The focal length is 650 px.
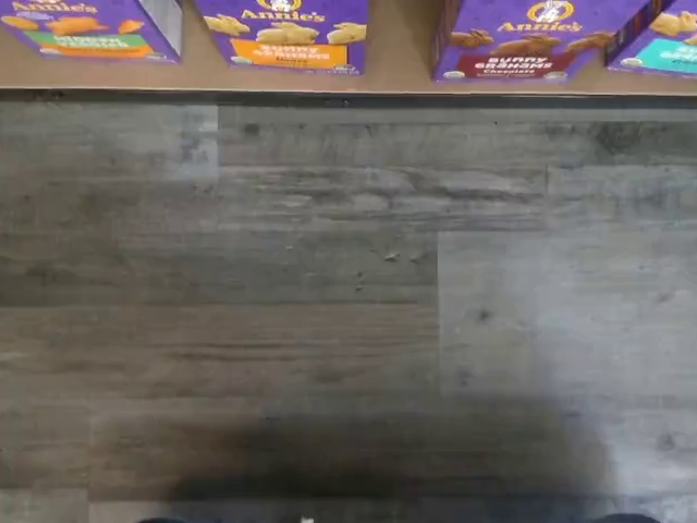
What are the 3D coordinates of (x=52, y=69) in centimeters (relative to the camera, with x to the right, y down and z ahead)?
(-30.5, -20.4, 66.2)

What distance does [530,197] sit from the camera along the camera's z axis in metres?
0.742

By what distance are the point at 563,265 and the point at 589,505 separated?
26.6 cm

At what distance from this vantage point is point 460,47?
0.577 m

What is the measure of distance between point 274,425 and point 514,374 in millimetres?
273

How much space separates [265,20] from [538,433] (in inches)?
20.14

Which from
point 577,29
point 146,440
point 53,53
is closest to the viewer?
point 577,29

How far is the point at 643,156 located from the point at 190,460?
0.609 metres

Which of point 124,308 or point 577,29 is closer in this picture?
point 577,29

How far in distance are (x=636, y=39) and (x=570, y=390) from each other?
14.51 inches

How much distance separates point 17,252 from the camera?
28.74 inches

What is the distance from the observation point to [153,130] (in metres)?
0.737

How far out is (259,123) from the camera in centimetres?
74.0

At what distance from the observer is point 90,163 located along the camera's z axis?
0.734 meters

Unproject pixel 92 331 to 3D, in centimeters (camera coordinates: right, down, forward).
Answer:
(-29.3, 6.4, 72.9)

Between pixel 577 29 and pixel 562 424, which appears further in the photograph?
pixel 562 424

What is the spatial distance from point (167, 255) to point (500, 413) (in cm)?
41.1

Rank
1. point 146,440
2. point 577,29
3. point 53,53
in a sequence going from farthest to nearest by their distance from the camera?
point 146,440, point 53,53, point 577,29

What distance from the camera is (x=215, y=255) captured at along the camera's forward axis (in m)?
0.734

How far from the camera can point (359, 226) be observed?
2.420ft

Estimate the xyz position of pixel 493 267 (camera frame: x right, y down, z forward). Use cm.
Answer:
(15.3, -0.7, 73.9)

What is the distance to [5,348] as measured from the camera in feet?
2.384
